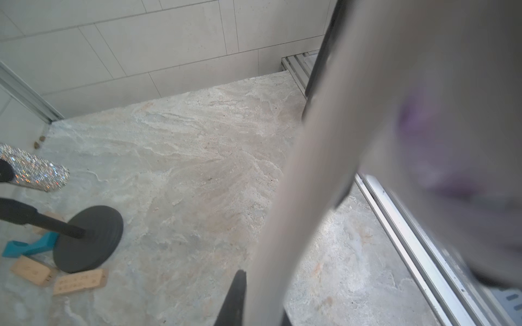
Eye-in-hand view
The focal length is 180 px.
**Question:** Which vertical line of a 3x3 composition grid lies closer to the black stand near (89, 237): left or right?
**Answer:** Left.

**Question:** To push the black stand near (89, 237) off the nearer of the photo's left and right edges, which side of it do I poke, left or right?
**Answer:** Right.

